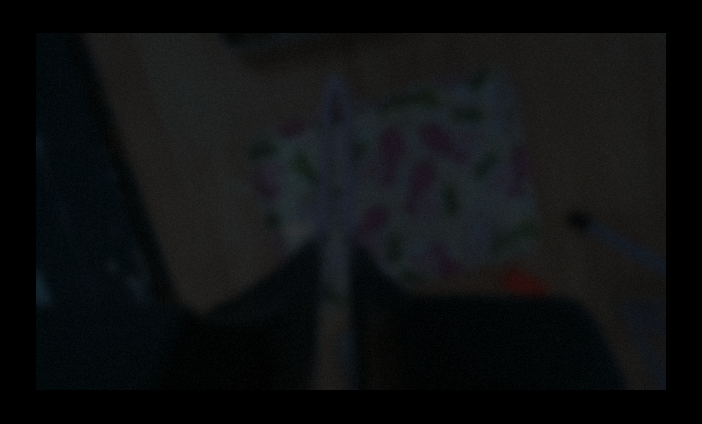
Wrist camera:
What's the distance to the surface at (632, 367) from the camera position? approx. 41.4 centimetres
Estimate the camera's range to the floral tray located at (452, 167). approx. 36.0 centimetres
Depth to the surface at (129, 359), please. approx. 3.0 centimetres
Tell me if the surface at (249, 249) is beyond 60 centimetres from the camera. no
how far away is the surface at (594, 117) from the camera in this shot approx. 36.0 centimetres
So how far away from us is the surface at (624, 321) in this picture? approx. 36.5 centimetres
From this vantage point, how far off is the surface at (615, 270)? approx. 39.1 centimetres
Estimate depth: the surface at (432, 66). approx. 34.6 centimetres
